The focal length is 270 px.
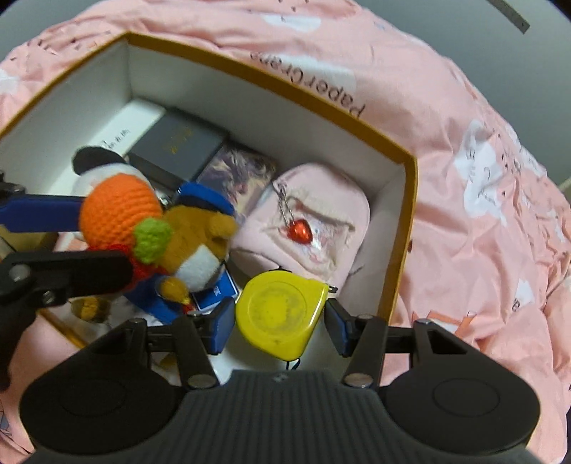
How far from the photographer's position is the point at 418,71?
0.982 ft

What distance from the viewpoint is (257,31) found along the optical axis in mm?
318

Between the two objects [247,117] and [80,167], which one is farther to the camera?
[247,117]

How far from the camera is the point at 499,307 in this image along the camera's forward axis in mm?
267

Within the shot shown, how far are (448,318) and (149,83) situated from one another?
0.398 meters

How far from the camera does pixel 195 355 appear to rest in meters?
0.068

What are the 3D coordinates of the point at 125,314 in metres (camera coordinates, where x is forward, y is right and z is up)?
(0.145, -0.100, -0.047)

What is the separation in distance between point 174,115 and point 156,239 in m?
0.197

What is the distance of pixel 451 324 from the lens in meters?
0.232

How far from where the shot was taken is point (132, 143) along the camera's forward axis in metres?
0.216

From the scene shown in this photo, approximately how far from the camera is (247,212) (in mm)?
231

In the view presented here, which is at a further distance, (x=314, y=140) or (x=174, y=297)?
(x=314, y=140)

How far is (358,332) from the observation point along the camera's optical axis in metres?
0.099

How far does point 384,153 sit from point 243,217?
13.1 centimetres

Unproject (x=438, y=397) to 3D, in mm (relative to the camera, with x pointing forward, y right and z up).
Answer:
(46, 36, -37)

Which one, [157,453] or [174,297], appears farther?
[174,297]

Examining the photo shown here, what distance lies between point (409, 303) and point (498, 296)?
0.596 ft
